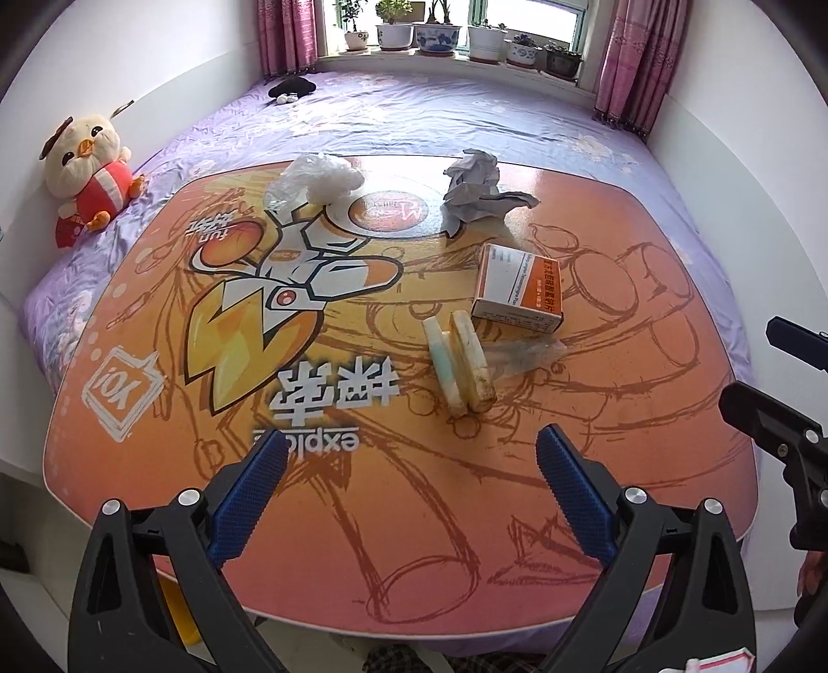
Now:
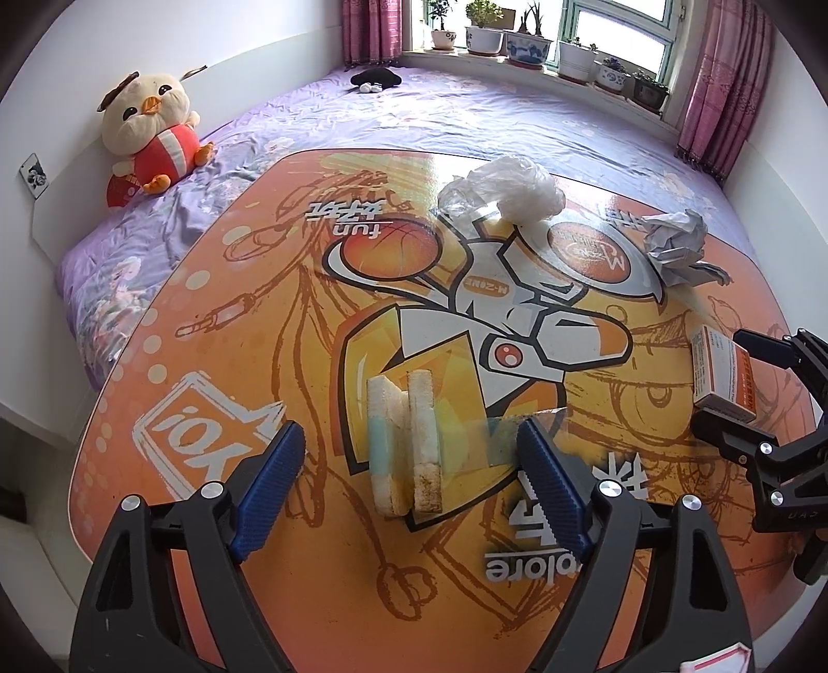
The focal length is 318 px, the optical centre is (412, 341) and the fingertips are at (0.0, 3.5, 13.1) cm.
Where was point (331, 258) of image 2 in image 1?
[194, 259]
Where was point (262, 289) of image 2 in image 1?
[154, 287]
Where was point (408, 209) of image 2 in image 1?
[250, 213]
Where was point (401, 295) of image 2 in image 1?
[229, 273]
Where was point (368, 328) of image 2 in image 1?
[206, 298]
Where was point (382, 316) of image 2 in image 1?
[215, 288]
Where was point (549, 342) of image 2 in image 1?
[319, 284]
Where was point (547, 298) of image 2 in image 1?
[328, 253]
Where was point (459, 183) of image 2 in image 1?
[271, 186]
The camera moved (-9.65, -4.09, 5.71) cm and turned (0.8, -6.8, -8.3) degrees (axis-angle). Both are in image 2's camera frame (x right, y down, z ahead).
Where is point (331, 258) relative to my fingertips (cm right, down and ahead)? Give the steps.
Match in image 1: (194, 259)
Lens distortion: too large to triangulate
Estimated depth: about 17.6 cm
Right of the camera: about -4.7 cm
Down from the camera: about -4.8 cm
From the fingertips = (right, down, depth) - fingertips = (-4.7, -4.8, 17.6) - (0.0, 3.5, 13.1) = (-4.7, -8.3, 4.5) cm
Would the fingertips close on that exact spot? no
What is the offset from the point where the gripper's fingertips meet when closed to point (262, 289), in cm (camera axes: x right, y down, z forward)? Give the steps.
Match in image 1: (154, 287)
Lens distortion: too large to triangulate
Estimated depth: about 16.5 cm
Right of the camera: about -8.6 cm
Down from the camera: about -3.0 cm
From the fingertips = (right, down, depth) - fingertips = (-8.6, -3.0, 16.5) - (0.0, 3.5, 13.1) = (-8.6, -6.5, 3.4) cm
Would the fingertips close on that exact spot? no
